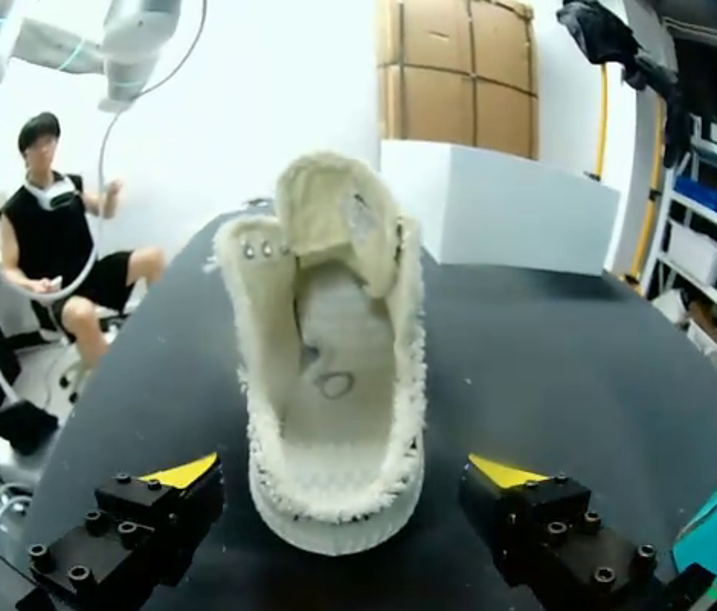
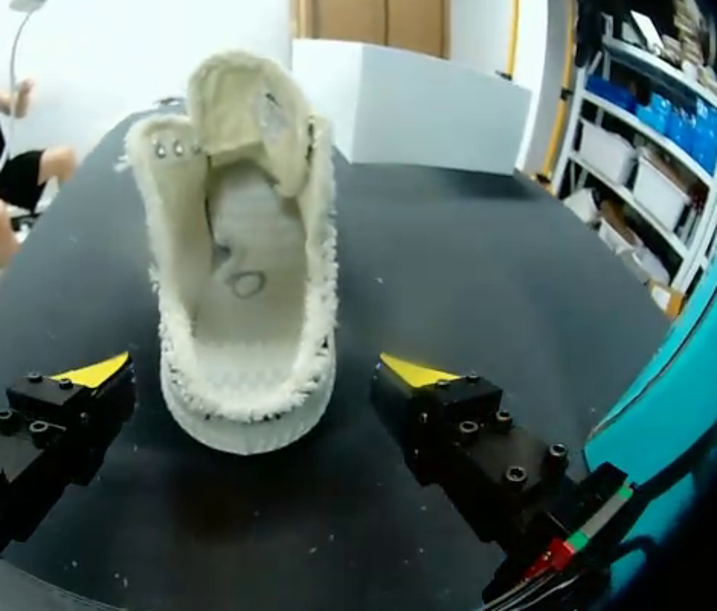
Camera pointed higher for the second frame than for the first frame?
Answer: no
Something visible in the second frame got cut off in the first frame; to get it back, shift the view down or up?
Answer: down
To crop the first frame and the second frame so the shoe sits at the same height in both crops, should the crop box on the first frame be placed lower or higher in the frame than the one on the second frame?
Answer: lower
